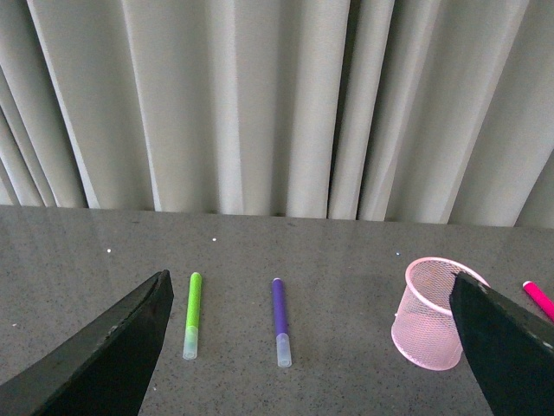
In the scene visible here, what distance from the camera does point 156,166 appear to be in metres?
0.60

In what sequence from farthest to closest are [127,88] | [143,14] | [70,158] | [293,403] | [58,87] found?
1. [70,158]
2. [127,88]
3. [58,87]
4. [143,14]
5. [293,403]

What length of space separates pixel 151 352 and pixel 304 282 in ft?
1.43

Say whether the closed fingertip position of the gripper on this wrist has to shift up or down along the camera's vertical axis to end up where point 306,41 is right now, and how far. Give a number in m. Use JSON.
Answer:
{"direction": "up", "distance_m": 0.276}

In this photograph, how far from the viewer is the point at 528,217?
2.233ft

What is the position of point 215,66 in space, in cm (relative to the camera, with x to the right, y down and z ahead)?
(-9.6, -23.1, 54.3)

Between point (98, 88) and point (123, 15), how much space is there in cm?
12.3

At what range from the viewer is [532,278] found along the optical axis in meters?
0.55

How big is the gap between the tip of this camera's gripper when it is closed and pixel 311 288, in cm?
41.1

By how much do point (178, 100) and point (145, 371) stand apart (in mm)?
547

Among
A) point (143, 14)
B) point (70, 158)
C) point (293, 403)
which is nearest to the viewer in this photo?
point (293, 403)

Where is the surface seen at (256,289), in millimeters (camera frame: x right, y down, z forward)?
(-29, 110, 494)

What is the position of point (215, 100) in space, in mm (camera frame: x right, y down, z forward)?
(-103, -187, 577)

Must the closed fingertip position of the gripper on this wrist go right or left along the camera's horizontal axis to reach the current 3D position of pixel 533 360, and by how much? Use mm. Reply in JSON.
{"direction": "right", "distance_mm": 45}

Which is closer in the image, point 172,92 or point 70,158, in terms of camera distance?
point 172,92

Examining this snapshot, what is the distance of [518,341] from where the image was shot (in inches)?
2.95

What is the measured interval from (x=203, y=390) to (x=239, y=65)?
0.43 meters

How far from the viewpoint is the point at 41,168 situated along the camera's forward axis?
0.61 metres

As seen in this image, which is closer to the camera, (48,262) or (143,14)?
(143,14)

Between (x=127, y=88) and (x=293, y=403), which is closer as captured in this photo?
(x=293, y=403)

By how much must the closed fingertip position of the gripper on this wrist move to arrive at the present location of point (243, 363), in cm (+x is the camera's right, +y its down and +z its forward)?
(-4.6, 14.9, 28.8)

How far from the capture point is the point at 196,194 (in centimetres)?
68.1

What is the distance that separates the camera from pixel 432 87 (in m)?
0.57

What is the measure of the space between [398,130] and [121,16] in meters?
0.45

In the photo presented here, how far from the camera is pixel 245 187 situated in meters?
0.64

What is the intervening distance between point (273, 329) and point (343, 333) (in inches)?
3.48

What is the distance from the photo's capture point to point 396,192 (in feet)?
2.21
